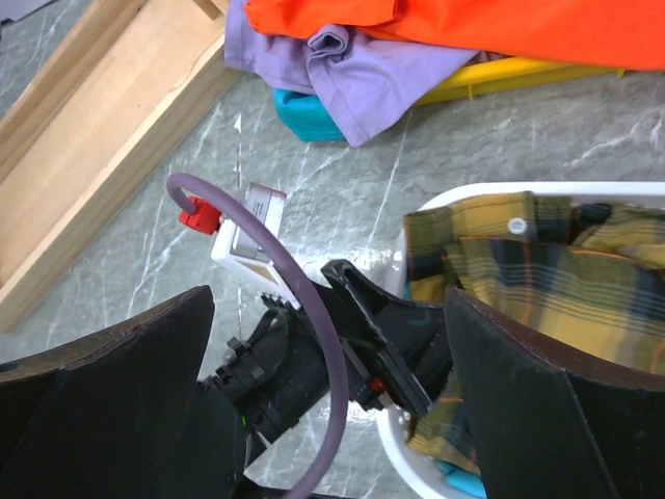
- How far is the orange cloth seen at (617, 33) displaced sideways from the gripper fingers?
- 8.1 in to the right
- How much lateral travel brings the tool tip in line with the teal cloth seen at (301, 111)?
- 1.4 in to the left
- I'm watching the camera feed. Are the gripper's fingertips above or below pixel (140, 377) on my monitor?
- above
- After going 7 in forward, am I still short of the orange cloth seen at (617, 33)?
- yes
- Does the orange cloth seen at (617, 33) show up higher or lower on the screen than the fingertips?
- higher
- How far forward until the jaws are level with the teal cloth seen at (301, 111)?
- 10.8 in
